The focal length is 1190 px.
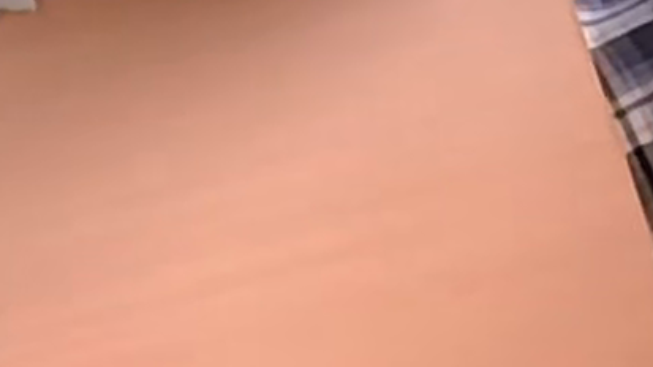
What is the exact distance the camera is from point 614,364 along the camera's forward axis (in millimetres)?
259

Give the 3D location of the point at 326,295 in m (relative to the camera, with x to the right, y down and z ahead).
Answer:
(0.000, 0.023, 0.253)

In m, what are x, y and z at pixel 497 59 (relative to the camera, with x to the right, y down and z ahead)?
(0.037, -0.027, 0.266)

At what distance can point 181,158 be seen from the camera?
0.254 metres

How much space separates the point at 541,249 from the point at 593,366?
2.6 cm

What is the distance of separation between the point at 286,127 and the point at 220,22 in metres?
0.027

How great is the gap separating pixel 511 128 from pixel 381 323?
0.167 feet

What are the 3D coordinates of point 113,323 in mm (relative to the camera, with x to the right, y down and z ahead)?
(-44, 29, 243)

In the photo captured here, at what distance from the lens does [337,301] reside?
25.3 cm

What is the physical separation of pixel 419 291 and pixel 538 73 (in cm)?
5.5

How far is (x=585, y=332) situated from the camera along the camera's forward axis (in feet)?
0.851

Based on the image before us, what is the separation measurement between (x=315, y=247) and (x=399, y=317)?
0.074 ft

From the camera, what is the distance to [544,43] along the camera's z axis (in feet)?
0.880

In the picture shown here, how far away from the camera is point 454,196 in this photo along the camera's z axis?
26.0 centimetres

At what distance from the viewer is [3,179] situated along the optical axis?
0.248 metres

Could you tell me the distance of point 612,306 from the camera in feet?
0.856

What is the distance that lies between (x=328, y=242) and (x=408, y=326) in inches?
0.95

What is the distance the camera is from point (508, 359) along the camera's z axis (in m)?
0.257
